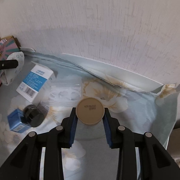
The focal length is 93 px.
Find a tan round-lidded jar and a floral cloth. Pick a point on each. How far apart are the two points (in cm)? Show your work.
Tan round-lidded jar: pixel (89, 111), depth: about 10.0 cm
Floral cloth: pixel (142, 112), depth: about 18.4 cm
Gap in the image plane: about 12.9 cm
Depth gap = 18.4 - 10.0 = 8.4 cm
Distance = sqrt(gap in the image plane^2 + depth gap^2) = sqrt(12.9^2 + 8.4^2) = 15.4 cm
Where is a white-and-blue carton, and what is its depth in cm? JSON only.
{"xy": [36, 82], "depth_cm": 19.9}
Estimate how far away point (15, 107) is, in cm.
18.0
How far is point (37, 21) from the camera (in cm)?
15.5
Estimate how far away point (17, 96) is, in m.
0.199
